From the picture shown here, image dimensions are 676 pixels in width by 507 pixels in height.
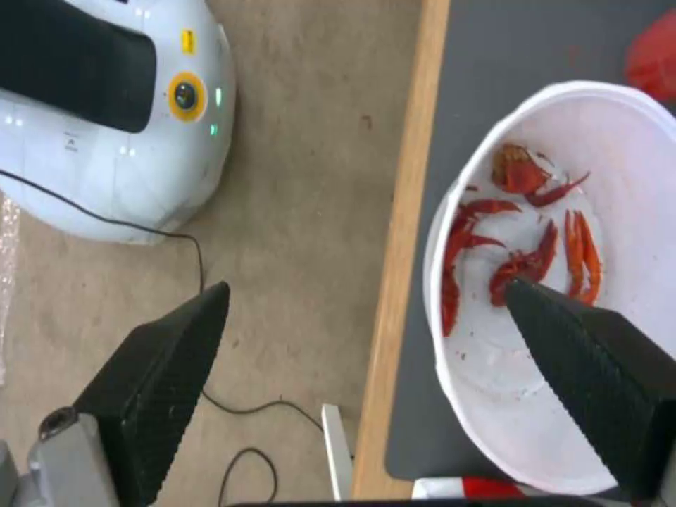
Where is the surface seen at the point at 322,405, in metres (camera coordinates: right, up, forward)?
(-0.056, -0.392, 1.181)

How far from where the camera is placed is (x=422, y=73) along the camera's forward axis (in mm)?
333

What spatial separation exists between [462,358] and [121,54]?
0.864 m

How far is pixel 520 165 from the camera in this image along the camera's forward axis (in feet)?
1.049

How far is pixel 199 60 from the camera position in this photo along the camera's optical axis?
828 millimetres

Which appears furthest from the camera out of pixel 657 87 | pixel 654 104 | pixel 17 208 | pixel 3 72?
pixel 17 208

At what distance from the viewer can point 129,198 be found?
0.827 metres

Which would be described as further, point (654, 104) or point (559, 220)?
point (559, 220)

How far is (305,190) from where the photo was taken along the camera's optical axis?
3.709 ft

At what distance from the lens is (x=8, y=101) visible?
0.778 metres

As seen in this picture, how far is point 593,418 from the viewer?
0.085m

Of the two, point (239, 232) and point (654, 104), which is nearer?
point (654, 104)

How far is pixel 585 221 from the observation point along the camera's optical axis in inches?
13.52

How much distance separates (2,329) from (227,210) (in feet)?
2.517

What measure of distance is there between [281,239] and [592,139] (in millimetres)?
939

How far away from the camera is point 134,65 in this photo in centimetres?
78.2

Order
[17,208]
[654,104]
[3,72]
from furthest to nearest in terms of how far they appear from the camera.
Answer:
[17,208]
[3,72]
[654,104]

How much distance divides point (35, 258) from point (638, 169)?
4.746ft

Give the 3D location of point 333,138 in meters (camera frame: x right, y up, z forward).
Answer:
(-0.018, 0.289, 1.126)

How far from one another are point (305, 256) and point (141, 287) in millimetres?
532

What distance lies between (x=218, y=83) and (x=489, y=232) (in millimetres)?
771

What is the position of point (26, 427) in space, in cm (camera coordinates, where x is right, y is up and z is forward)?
(-104.1, -43.0, 112.5)

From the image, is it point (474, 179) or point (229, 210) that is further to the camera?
point (229, 210)
